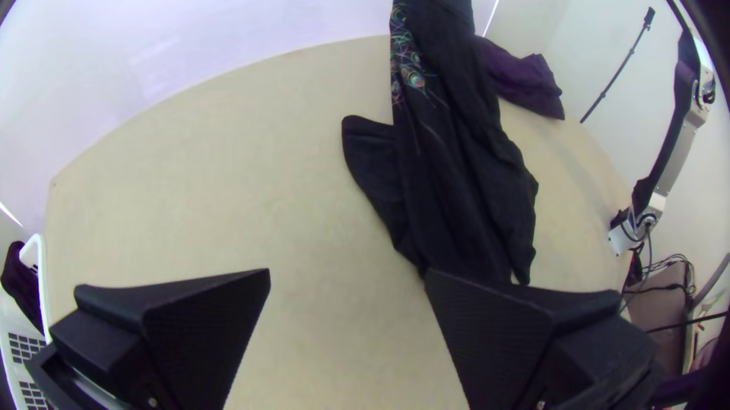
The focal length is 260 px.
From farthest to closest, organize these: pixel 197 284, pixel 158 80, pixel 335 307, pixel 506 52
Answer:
pixel 506 52 → pixel 158 80 → pixel 335 307 → pixel 197 284

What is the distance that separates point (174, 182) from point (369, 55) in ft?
1.394

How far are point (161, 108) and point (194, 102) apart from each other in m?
0.072

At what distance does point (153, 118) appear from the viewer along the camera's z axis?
0.344m

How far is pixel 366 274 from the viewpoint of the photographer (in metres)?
0.261

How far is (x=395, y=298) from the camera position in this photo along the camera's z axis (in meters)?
0.251

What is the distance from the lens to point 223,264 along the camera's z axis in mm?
250

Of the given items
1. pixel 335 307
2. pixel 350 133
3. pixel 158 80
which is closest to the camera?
pixel 335 307

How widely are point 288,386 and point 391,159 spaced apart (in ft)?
0.935

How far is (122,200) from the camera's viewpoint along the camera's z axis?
10.59 inches

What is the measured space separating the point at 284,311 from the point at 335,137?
0.751ft

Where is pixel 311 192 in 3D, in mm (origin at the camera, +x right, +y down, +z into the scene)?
(-41, -20, 300)

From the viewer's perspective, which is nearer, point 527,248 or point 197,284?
point 197,284

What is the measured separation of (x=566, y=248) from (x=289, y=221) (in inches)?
15.83

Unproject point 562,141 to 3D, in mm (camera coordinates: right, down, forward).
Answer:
(473, -150, 416)

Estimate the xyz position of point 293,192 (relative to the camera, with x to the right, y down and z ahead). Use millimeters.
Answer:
(-61, -20, 298)

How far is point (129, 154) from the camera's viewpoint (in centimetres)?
30.6

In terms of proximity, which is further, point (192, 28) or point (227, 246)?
point (192, 28)

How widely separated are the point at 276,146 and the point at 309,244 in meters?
0.142

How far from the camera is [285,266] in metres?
0.257

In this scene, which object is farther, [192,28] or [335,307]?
[192,28]

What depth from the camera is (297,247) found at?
26.8 cm

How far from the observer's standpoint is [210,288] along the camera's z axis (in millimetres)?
62
